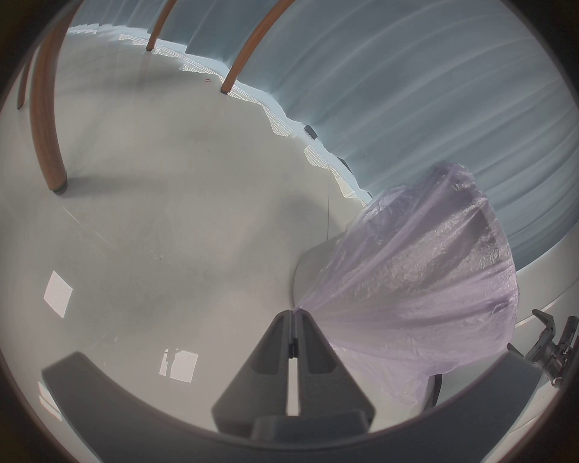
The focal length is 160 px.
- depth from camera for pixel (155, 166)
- 0.155 m
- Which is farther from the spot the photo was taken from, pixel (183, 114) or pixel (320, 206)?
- pixel (320, 206)
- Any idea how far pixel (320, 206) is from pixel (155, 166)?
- 0.340 m
